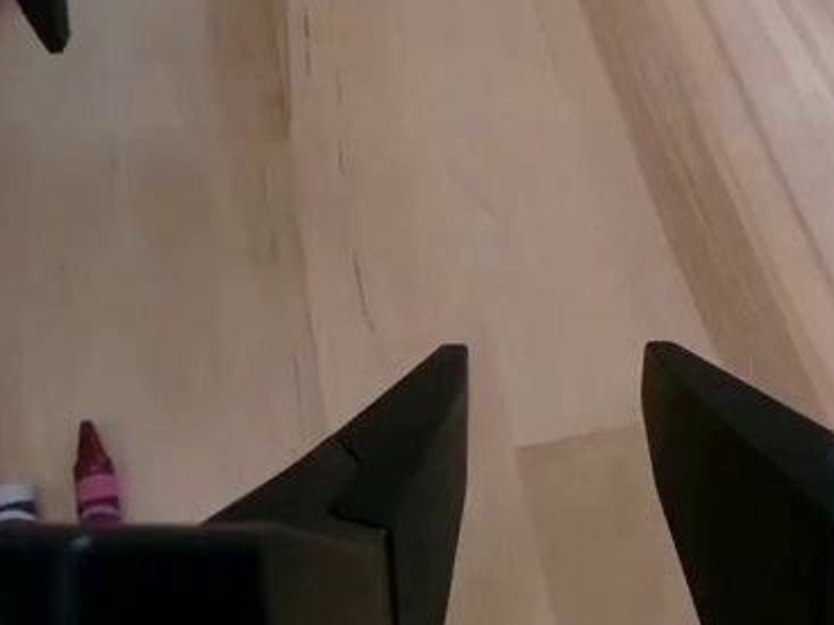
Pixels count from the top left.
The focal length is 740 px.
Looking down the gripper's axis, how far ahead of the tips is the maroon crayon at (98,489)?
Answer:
3.8 centimeters
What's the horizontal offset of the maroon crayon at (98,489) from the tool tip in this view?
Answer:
left 9.9 centimeters
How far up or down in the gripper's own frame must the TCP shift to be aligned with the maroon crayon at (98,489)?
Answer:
down 5.4 centimeters
